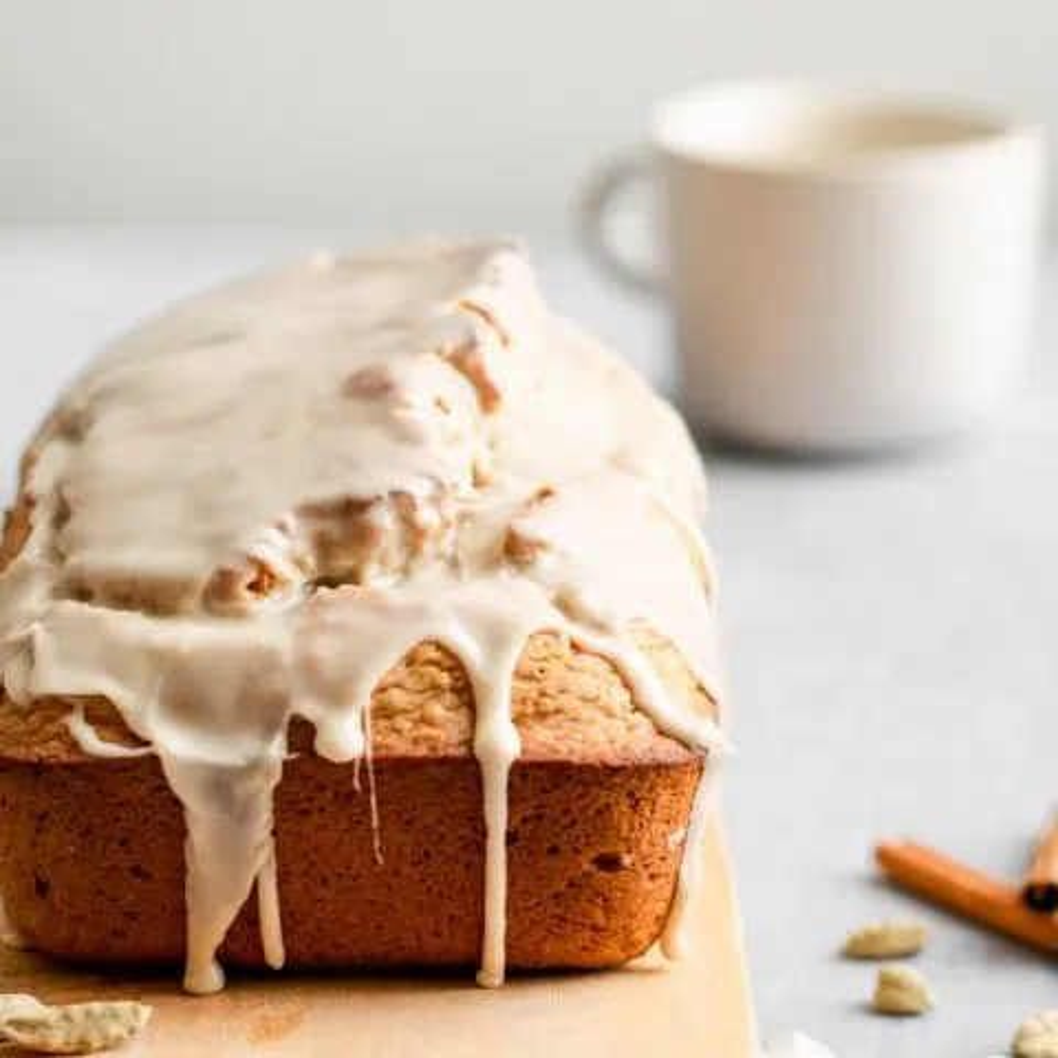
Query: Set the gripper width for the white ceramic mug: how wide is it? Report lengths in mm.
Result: 108
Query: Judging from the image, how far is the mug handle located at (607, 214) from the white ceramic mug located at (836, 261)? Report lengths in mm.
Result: 88
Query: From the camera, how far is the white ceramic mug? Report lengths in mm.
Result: 859
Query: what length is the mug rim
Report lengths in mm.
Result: 95
